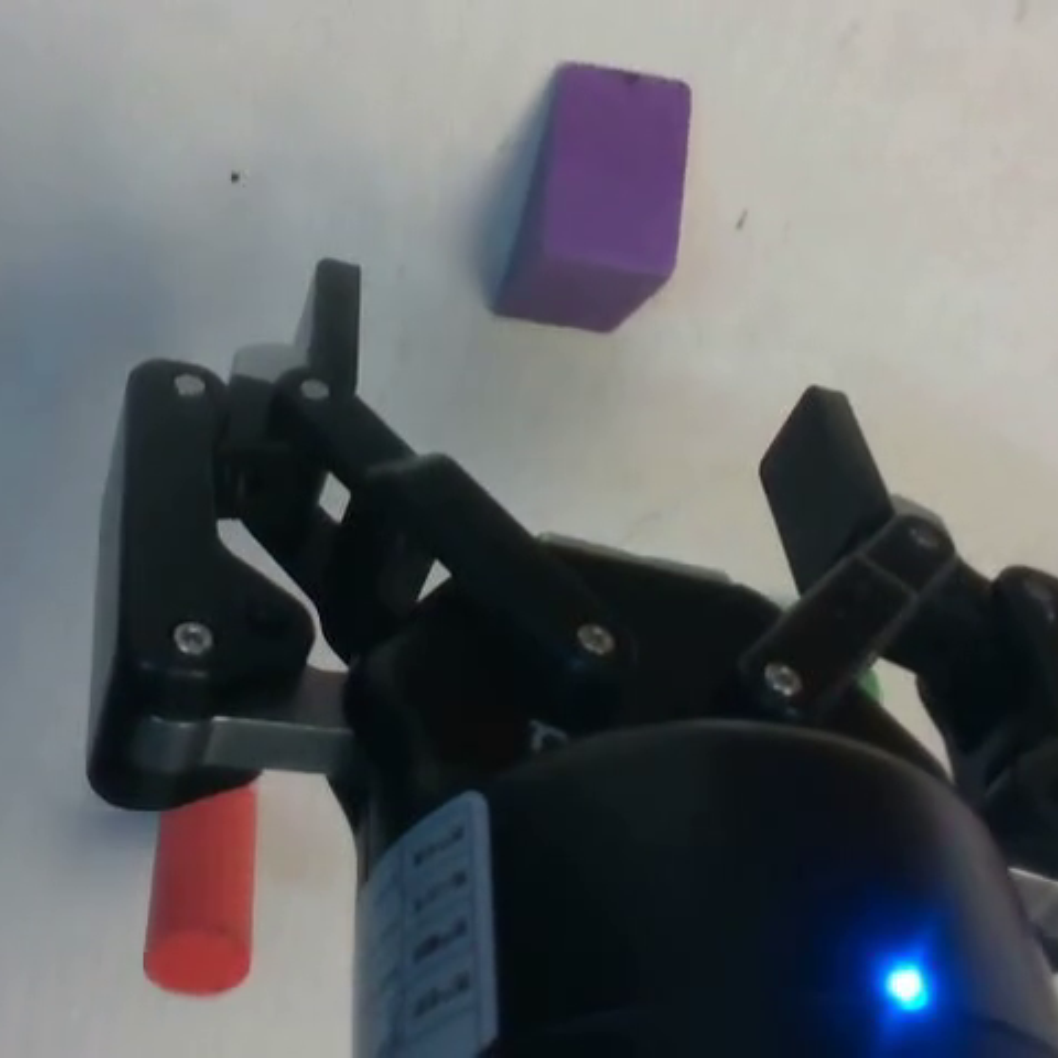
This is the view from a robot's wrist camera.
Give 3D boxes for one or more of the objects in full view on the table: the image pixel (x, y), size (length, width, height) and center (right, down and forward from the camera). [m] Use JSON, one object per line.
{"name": "purple block", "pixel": [598, 236], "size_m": [0.055, 0.030, 0.033], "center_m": [0.013, -0.066, 0.293]}

